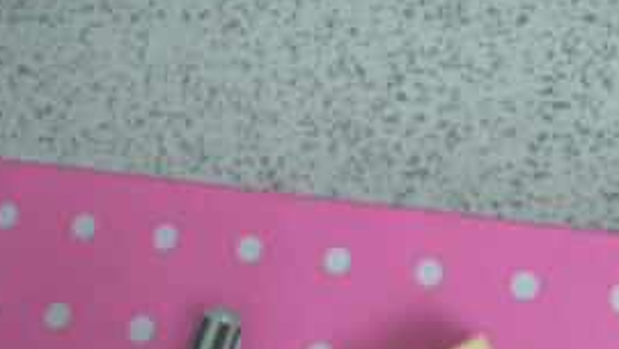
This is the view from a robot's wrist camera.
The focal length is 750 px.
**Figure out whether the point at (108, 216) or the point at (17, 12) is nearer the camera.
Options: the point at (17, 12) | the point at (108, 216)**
the point at (108, 216)

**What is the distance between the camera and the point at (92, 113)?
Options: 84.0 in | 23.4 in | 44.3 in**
44.3 in

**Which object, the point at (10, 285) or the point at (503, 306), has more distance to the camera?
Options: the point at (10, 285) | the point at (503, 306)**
the point at (10, 285)

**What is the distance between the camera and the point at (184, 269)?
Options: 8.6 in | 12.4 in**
12.4 in

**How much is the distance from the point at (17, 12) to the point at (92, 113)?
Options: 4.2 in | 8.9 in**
8.9 in

